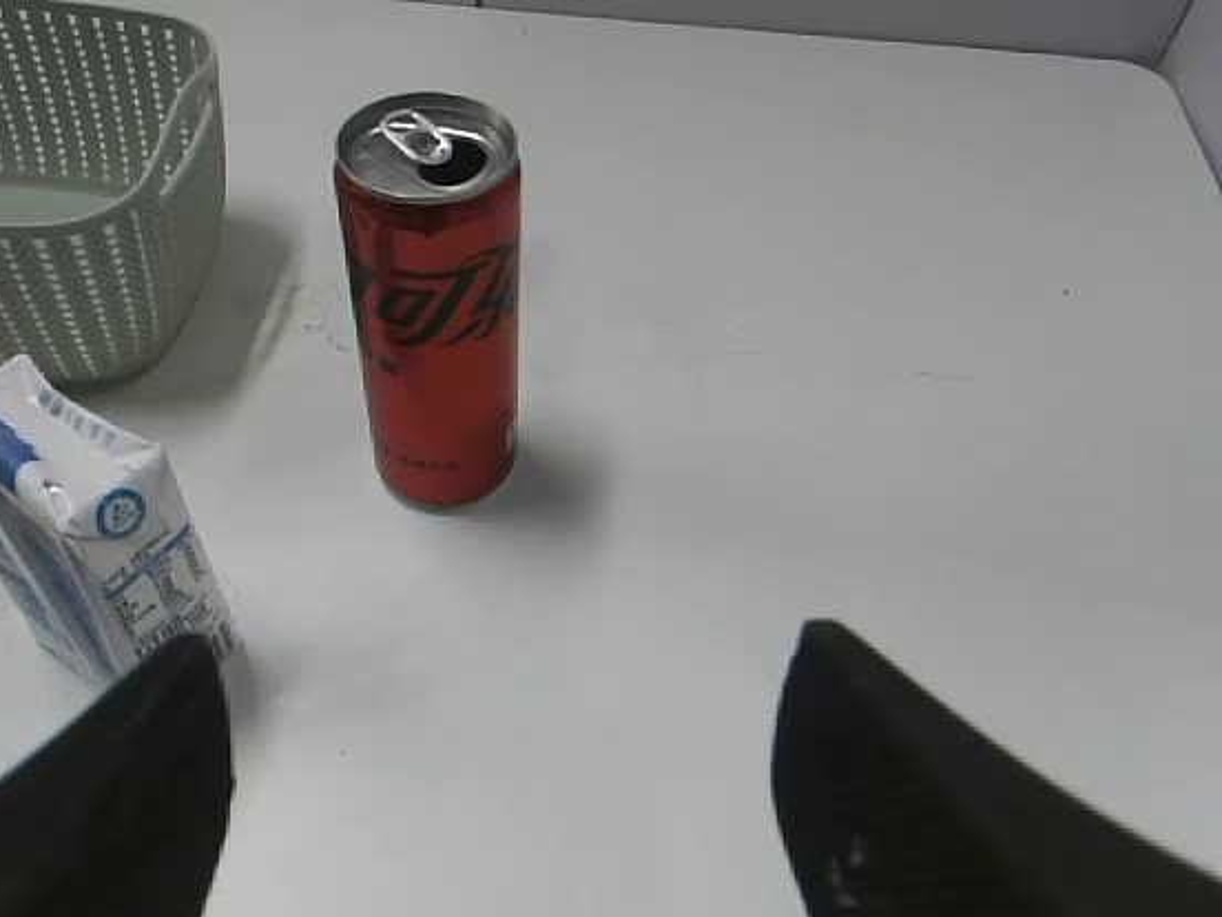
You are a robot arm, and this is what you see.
* **breadth of the can near (428, 160):** 51mm
